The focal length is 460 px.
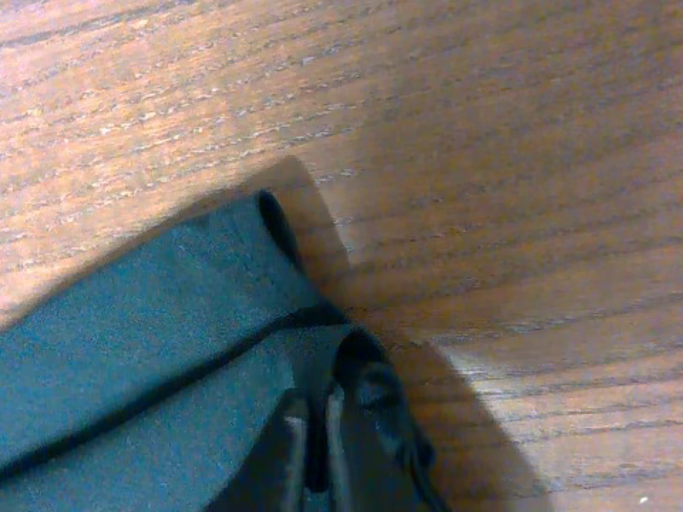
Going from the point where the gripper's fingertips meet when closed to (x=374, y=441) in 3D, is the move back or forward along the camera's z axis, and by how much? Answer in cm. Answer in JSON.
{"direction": "back", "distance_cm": 2.1}

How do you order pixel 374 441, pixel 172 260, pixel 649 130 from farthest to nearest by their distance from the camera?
pixel 172 260 > pixel 649 130 > pixel 374 441

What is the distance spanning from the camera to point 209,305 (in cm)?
11.5

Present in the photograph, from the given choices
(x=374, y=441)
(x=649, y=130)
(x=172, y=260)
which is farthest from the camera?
(x=172, y=260)

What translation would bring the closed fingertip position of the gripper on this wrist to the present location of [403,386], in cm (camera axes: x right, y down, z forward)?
(2.1, -0.3, 1.9)

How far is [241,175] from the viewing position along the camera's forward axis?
11.2cm

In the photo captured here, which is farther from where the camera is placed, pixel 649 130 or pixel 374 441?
pixel 649 130

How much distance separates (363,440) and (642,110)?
83mm

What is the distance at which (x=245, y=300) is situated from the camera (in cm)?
11.3

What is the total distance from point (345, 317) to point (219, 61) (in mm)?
68

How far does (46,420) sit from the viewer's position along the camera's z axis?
0.433 ft

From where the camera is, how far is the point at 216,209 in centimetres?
11.0

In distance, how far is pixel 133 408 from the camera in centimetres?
12.6

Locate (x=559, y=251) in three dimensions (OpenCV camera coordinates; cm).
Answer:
(4.7, -0.1, 10.1)

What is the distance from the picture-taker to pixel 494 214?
0.336 ft

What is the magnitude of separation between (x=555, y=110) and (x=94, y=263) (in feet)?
0.395

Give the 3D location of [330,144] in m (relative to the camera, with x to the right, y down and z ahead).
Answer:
(-0.003, -0.026, 0.106)

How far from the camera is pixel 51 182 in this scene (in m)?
0.123

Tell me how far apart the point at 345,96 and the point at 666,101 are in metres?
0.064

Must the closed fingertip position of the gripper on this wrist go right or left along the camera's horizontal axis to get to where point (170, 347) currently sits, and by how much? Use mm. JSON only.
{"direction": "left", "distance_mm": 39}

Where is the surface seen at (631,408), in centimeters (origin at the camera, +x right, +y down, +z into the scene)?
(6.3, 3.3, 10.4)

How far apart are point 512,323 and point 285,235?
0.056m

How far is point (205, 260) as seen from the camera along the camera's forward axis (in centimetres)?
11.3

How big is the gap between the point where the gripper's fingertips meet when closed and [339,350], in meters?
0.018

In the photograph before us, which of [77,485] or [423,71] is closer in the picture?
[423,71]

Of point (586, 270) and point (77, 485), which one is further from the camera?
point (77, 485)
